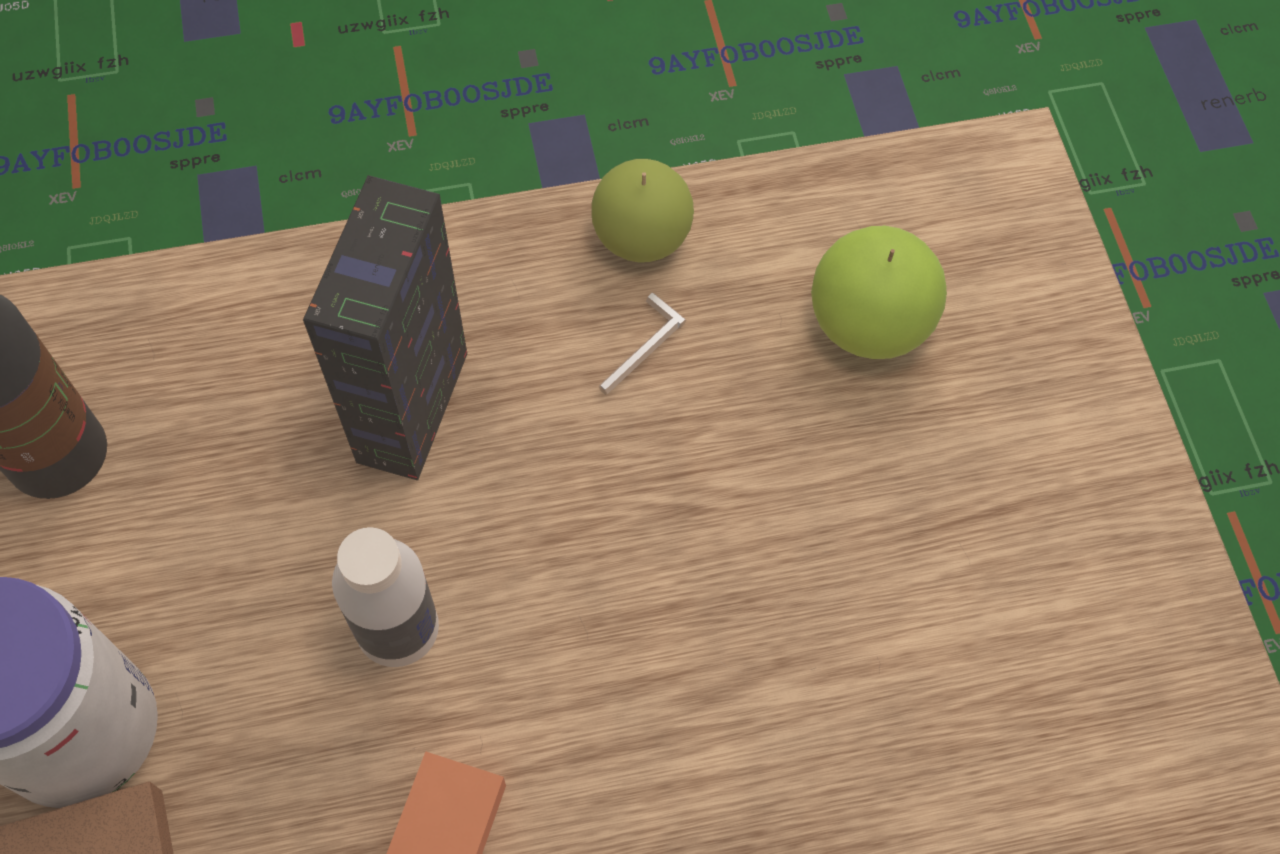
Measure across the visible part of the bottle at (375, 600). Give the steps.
True size ≈ 4.5 cm
Edge pixels: (344, 616), (424, 576)
Size in the image = √((424 − 344)² + (616 − 576)²) = 89 px
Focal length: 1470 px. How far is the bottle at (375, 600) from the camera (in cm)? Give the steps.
Depth = focal length × true size / size in the image = 1470 × 4.5 / 89 = 74.3 cm
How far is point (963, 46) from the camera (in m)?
1.817
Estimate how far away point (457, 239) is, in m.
0.939
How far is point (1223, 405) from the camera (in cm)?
161.4
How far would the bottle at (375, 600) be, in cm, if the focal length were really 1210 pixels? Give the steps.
Depth = focal length × true size / size in the image = 1210 × 4.5 / 89 = 61.2 cm
